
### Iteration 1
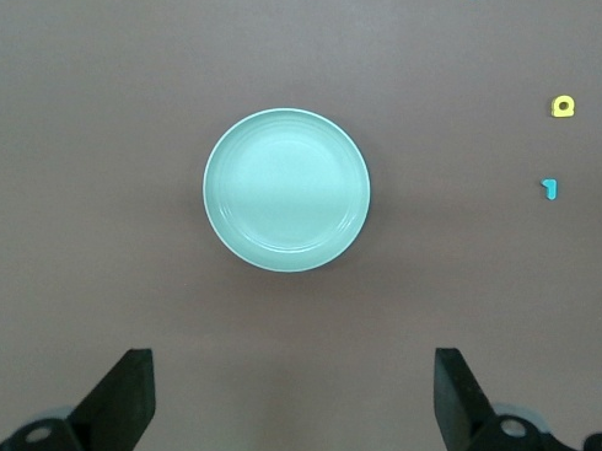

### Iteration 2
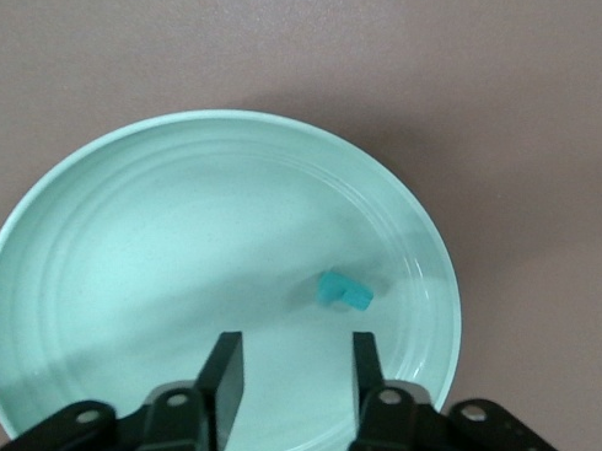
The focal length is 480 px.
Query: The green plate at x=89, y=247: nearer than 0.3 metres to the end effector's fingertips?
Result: Yes
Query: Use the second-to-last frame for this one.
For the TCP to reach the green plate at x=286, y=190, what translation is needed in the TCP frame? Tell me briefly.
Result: 0.038 metres to the left, 0.012 metres up and 0.422 metres forward.
